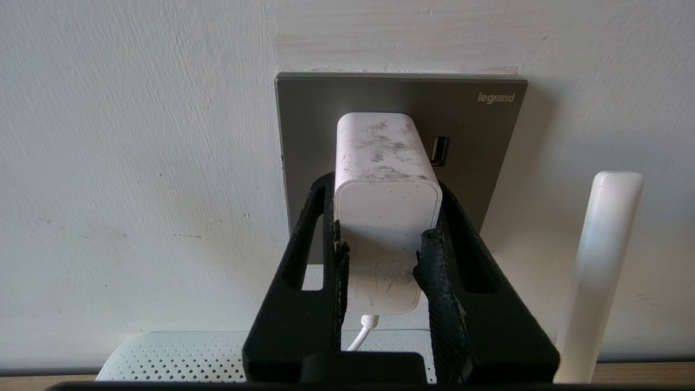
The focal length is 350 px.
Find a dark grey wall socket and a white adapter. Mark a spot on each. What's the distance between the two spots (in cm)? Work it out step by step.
Dark grey wall socket: at (478, 136), depth: about 13.7 cm
White adapter: at (387, 163), depth: about 10.2 cm
Offset across the image: about 4.2 cm
Depth offset = 13.7 - 10.2 = 3.5 cm
Total distance = sqrt(offset across the image^2 + depth offset^2) = sqrt(4.2^2 + 3.5^2) = 5.5 cm
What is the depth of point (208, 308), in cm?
19.8
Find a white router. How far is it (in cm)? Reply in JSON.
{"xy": [174, 353], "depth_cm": 20.2}
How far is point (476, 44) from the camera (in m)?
0.13
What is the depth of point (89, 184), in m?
0.15
